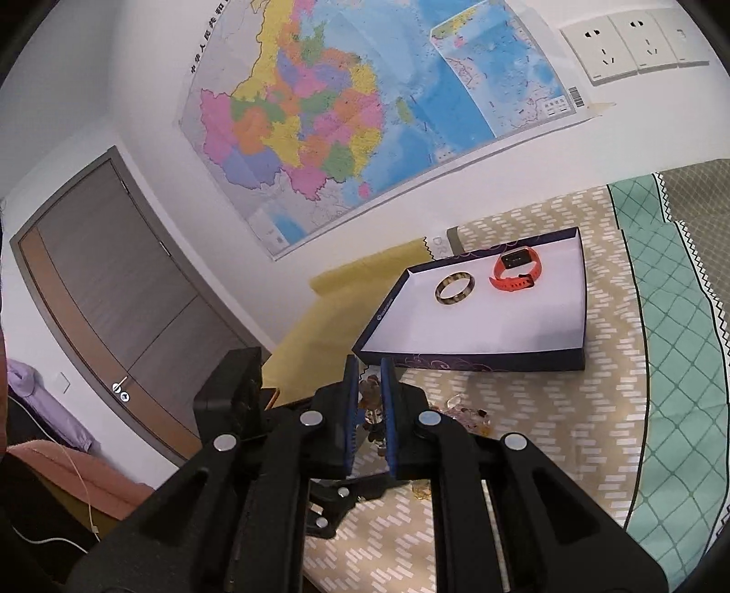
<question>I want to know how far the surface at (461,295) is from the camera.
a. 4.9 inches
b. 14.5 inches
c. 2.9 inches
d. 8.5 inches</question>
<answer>b</answer>
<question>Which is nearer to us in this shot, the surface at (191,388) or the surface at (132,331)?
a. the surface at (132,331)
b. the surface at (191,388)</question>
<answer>a</answer>
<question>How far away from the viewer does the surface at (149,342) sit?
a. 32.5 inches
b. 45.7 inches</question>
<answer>b</answer>
